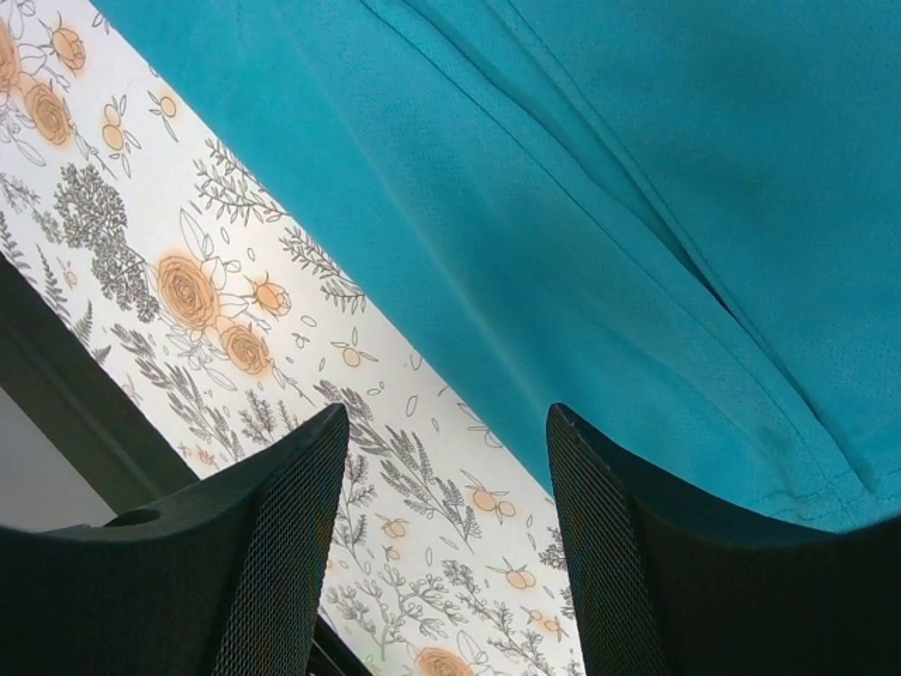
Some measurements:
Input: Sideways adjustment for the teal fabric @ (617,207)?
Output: 5.2 centimeters to the right
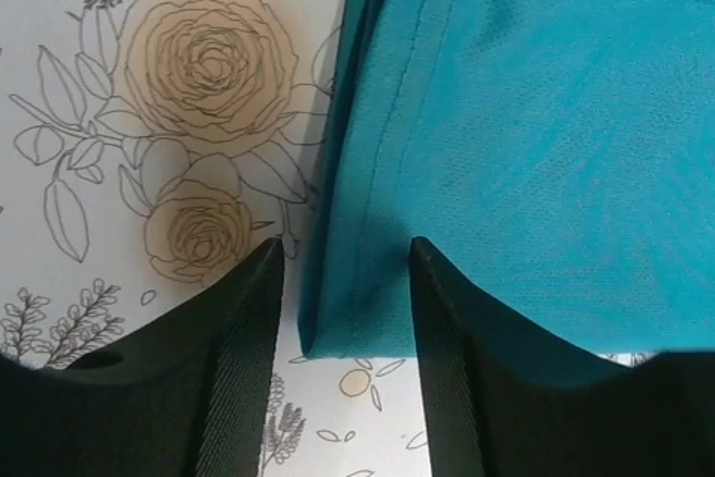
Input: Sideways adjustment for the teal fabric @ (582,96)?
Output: 6.5 centimeters to the right
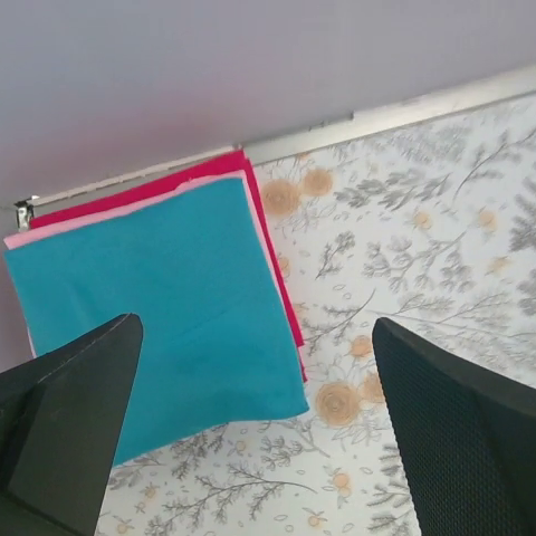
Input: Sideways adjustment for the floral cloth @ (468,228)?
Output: 19.6 centimeters to the right
